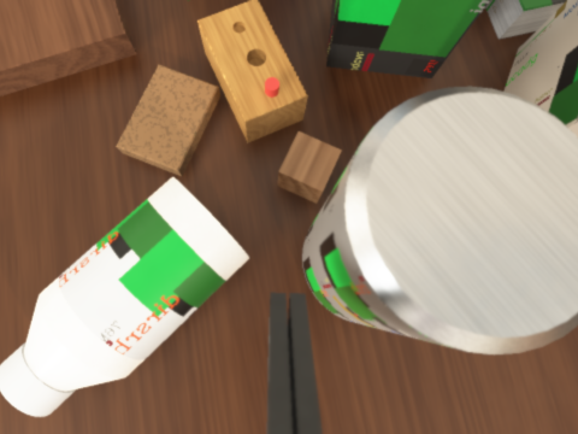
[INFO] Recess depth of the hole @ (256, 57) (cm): 0.8
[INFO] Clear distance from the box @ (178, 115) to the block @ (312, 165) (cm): 5.1
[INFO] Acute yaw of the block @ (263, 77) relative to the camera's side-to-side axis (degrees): 65
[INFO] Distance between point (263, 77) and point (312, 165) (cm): 5.3
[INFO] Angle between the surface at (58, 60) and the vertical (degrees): 1
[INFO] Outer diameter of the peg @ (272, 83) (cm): 0.7
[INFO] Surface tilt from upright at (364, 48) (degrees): 0
